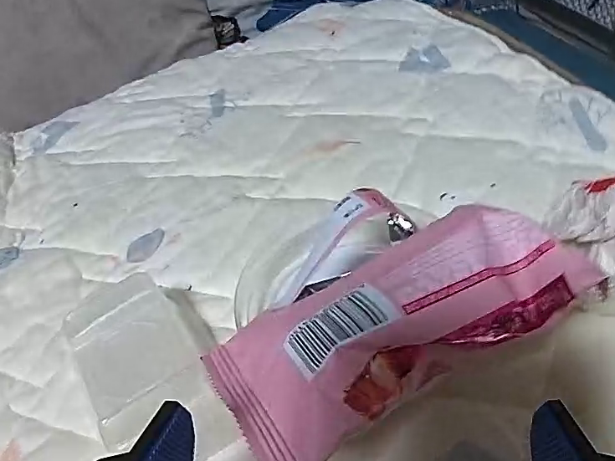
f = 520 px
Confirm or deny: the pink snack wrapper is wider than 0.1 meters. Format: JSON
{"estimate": false}

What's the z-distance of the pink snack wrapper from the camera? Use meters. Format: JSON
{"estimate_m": 0.129}

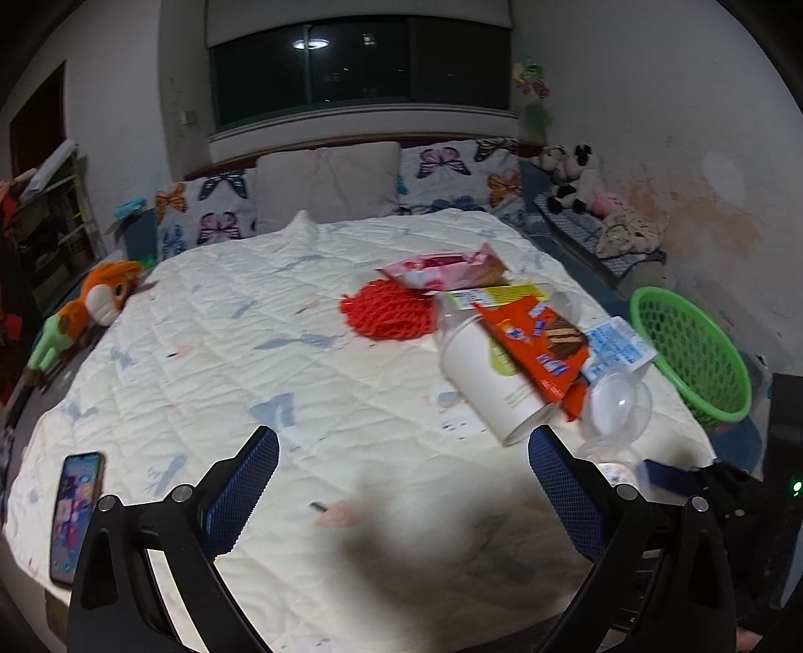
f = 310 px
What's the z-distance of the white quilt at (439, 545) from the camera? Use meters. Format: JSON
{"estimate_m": 0.166}

